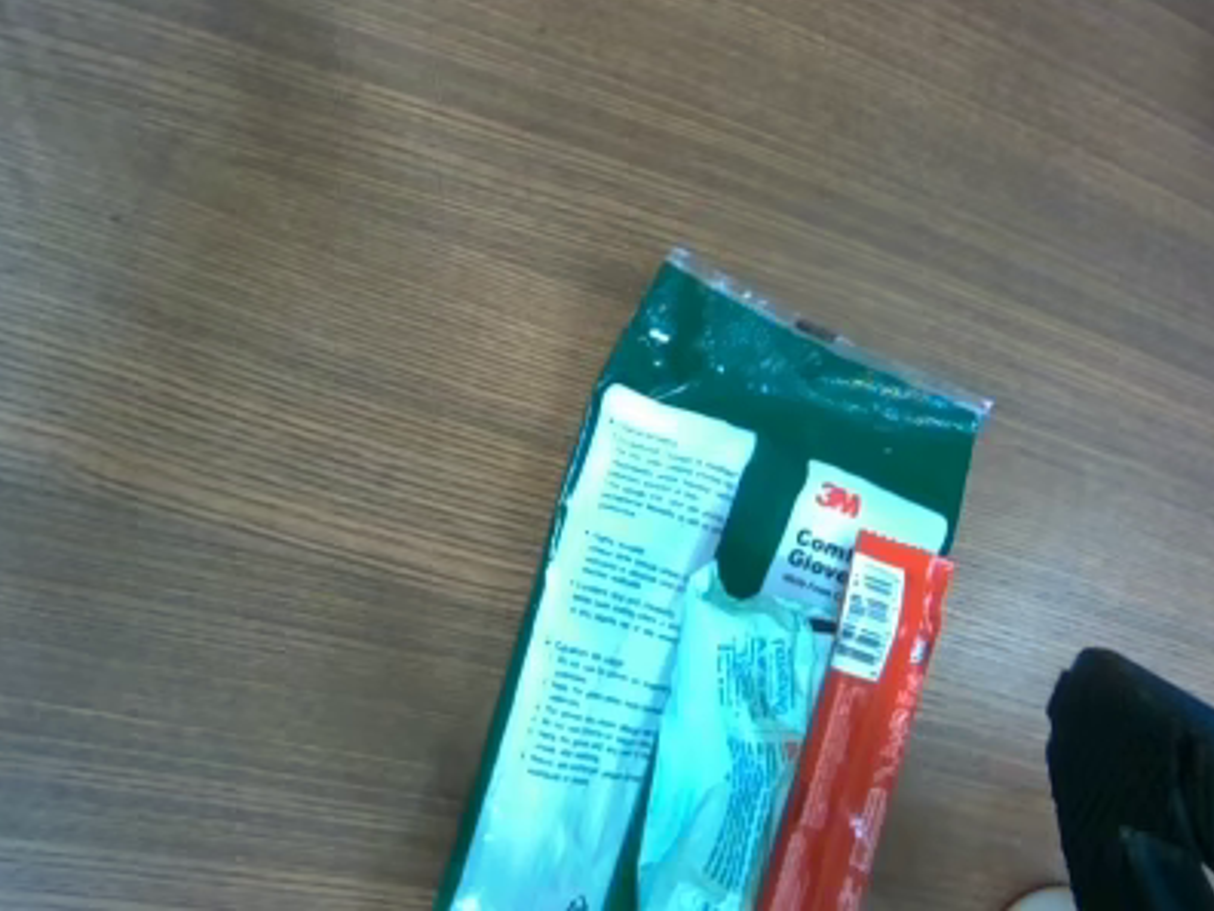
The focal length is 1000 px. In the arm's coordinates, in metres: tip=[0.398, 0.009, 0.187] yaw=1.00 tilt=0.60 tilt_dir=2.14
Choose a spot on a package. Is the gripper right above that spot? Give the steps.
Package: pixel (902, 575)
Spot straight below the gripper: (340, 530)
Error right in the image ~ 0.179 m
Error up in the image ~ -0.017 m
Image right, in the arm's axes = (cos(yaw), sin(yaw)) = (cos(1.00), sin(1.00)) = (0.540, 0.841)
Image up, in the arm's axes = (-sin(yaw), cos(yaw)) = (-0.841, 0.540)
Move = error right * image right + error up * image up = 0.179 * (0.540, 0.841) + (-0.017) * (-0.841, 0.540) = (0.111, 0.141) m
New position = tip + move = (0.398, 0.009) + (0.111, 0.141) = (0.509, 0.150) m
Distance to move = sqrt(0.111**2 + 0.141**2) = 0.179 m
Lined up (within 0.02 m)? 0.179 >= 0.02, so no
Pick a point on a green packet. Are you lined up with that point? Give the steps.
Green packet: pixel (771, 446)
Spot straight below the gripper: (340, 530)
Error right in the image ~ 0.133 m
Error up in the image ~ 0.025 m
Image right, in the arm's axes = (cos(yaw), sin(yaw)) = (cos(1.00), sin(1.00)) = (0.540, 0.841)
Image up, in the arm's axes = (-sin(yaw), cos(yaw)) = (-0.841, 0.540)
Move = error right * image right + error up * image up = 0.133 * (0.540, 0.841) + 0.025 * (-0.841, 0.540) = (0.051, 0.125) m
New position = tip + move = (0.398, 0.009) + (0.051, 0.125) = (0.449, 0.134) m
Distance to move = sqrt(0.051**2 + 0.125**2) = 0.135 m
Lined up (within 0.02 m)? 0.135 >= 0.02, so no
